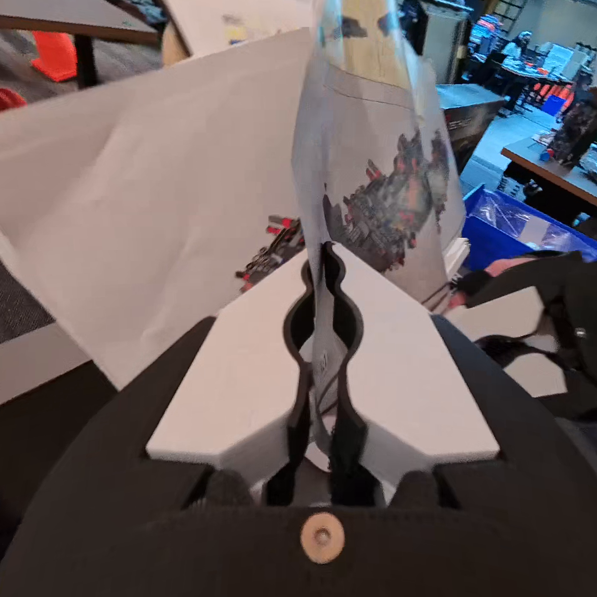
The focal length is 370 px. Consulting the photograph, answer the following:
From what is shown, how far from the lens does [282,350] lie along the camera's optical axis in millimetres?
86

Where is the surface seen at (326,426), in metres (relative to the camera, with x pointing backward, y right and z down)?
(-0.151, 0.013, 0.051)

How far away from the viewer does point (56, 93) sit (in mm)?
2438

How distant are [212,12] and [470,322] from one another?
211 millimetres

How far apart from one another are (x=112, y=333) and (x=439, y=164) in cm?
24.2

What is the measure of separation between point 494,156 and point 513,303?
4803 mm

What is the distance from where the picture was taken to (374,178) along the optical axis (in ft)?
0.541

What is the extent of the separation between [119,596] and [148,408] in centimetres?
3.1

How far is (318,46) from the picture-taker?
0.113m

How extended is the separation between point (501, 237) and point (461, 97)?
24.4 centimetres

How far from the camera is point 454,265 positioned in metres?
0.342

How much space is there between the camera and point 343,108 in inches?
5.59

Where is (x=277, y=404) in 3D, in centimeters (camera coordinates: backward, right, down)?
(-7.3, -0.4, 2.1)

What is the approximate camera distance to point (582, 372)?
19.5 cm

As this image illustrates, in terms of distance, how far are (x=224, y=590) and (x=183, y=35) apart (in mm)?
195

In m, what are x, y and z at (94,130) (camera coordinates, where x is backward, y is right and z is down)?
(-0.136, -0.073, -0.061)

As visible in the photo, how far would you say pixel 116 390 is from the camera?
14.43 inches

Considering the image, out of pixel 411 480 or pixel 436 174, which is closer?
pixel 411 480

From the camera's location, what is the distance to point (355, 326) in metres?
0.095

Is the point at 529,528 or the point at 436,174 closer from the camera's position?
the point at 529,528
